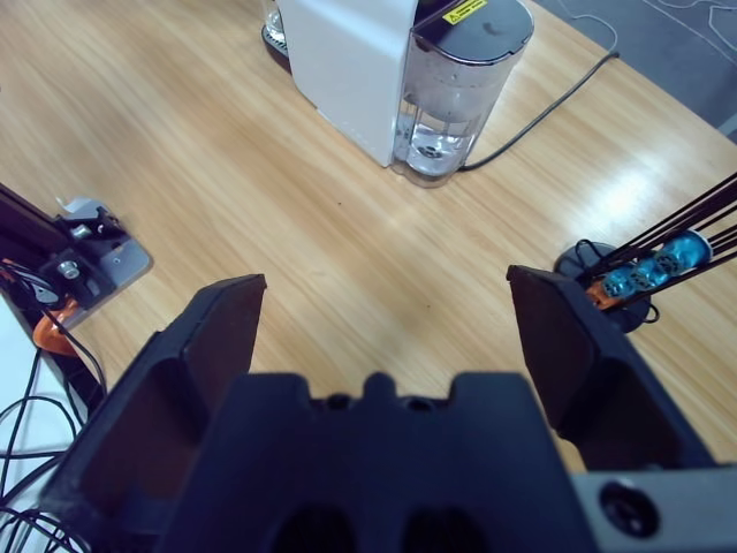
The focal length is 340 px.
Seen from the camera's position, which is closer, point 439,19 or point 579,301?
point 579,301

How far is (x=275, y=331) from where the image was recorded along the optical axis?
1.157 ft

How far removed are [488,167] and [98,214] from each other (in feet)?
1.45

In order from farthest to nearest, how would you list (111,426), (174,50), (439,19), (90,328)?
(174,50) → (90,328) → (439,19) → (111,426)

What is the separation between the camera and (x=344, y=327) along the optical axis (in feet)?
1.18

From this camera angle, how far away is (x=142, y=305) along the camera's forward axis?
351mm

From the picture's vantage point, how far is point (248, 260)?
0.38 meters

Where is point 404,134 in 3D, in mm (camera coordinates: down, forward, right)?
(-171, 367, 29)

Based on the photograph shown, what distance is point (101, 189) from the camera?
0.39 m

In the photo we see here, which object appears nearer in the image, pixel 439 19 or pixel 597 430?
pixel 597 430

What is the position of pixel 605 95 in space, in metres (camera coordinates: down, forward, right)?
(-0.288, 0.491, 0.330)

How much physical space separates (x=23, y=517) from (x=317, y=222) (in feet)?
1.22

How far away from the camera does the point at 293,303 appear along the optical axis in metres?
0.36

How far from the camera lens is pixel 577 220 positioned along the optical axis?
0.42 m

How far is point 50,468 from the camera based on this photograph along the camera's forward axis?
0.29m

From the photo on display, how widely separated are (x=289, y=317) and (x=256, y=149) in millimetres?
220

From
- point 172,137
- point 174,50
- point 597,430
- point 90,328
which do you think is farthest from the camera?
point 174,50

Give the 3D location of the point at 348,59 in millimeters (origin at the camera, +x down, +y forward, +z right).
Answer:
(-231, 336, -29)

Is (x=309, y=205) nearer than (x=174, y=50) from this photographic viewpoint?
Yes

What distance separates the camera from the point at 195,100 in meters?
0.44

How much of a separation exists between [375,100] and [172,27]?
0.37 meters

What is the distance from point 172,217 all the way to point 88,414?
21.4cm

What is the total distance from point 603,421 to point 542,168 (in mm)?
441
